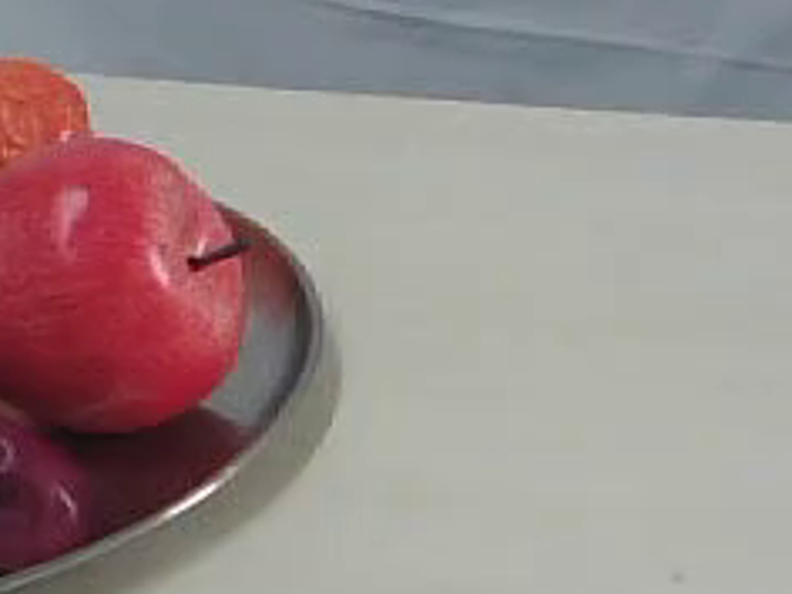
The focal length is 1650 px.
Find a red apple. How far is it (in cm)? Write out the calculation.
Location: (95, 313)
Endpoints: (38, 152), (148, 426)
Apparent size = sqrt((148 - 38)^2 + (426 - 152)^2) = 295 px
True size ≈ 8.1 cm
Depth = focal length * true size / apparent size = 1650 * 8.1 / 295 = 45.3 cm
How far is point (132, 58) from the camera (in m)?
1.114
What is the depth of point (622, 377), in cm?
51.0
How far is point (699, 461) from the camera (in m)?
0.471
